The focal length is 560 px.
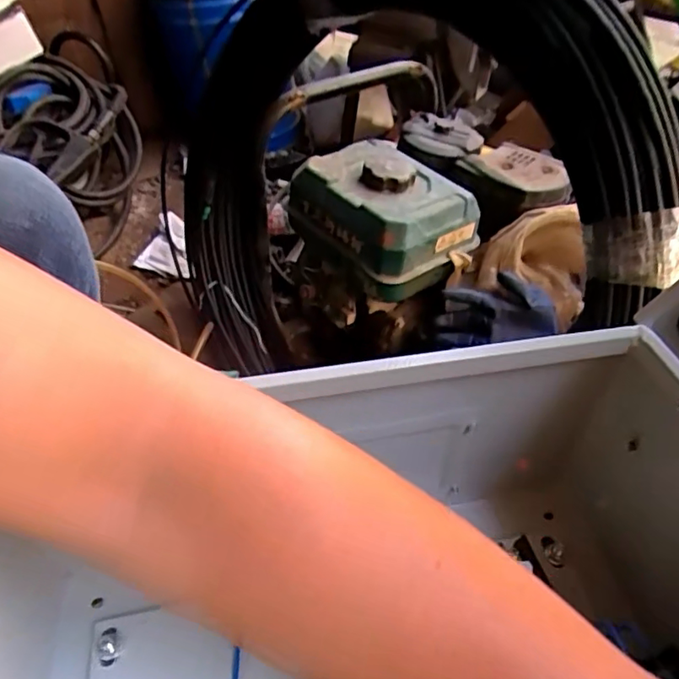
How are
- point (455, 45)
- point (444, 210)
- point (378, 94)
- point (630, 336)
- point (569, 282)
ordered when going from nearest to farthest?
point (630, 336) → point (444, 210) → point (569, 282) → point (455, 45) → point (378, 94)

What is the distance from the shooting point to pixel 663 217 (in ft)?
1.318

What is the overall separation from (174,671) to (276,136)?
119.7 cm

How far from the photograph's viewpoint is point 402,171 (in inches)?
30.97

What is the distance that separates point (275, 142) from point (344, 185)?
640 mm

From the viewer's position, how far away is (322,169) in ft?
2.656

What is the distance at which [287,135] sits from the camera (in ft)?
4.408

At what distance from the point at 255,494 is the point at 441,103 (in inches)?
52.06

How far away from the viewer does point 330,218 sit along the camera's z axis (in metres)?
0.768

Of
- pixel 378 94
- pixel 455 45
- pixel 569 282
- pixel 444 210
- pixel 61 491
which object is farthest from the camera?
pixel 378 94

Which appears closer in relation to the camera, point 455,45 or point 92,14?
point 455,45

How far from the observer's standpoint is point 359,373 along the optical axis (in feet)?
1.004

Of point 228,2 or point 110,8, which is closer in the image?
point 228,2

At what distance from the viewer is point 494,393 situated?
376 millimetres

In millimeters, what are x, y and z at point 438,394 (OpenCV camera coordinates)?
(64, 36, 364)

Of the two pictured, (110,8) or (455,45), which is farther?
(110,8)

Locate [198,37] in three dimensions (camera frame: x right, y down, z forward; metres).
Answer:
(-0.302, -0.649, 1.261)

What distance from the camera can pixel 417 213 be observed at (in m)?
0.736

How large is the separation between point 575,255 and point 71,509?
30.83 inches

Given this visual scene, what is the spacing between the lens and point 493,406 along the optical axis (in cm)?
38.4

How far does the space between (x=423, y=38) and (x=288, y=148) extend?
41.1 centimetres

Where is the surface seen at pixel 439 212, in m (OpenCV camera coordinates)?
(0.132, -0.165, 0.747)

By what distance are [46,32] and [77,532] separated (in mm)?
1417
